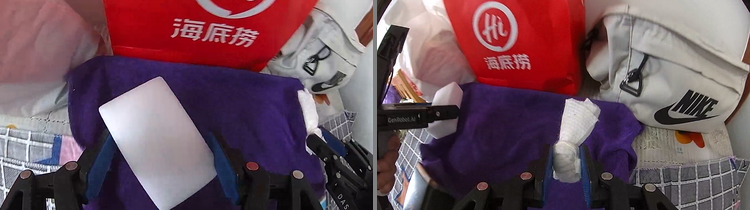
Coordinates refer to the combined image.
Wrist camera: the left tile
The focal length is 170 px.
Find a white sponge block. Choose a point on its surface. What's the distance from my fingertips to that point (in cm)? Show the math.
Where the fingertips would meet: at (161, 133), depth ≈ 13.1 cm
White sponge block: at (156, 140), depth ≈ 10.4 cm
Forward = object depth - fingertip depth = 10.4 - 13.1 = -2.7 cm
Right of the fingertips ≈ -0.3 cm
Down from the fingertips ≈ -0.2 cm
Straight-line distance = sqrt(forward^2 + right^2 + down^2) = sqrt((-2.7)^2 + (-0.3)^2 + (-0.2)^2) = 2.7 cm
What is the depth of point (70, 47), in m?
0.152
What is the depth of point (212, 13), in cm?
14.0
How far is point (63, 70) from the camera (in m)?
0.154
